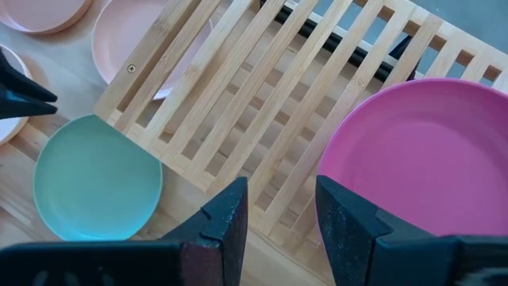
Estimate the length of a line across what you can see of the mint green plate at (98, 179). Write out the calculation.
Actual size ≈ 19.2 cm
Edges: (42, 151), (144, 223)
Size in the image = √((144 - 42)² + (223 - 151)²) = 125 px
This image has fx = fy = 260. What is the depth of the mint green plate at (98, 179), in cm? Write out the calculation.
Depth = focal length · actual size / size in the image = 260 · 19.2 / 125 = 39.9 cm
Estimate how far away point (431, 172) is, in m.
0.218
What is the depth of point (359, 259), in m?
0.069
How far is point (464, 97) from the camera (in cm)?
20.5
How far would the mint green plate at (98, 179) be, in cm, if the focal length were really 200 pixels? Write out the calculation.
Depth = focal length · actual size / size in the image = 200 · 19.2 / 125 = 30.7 cm
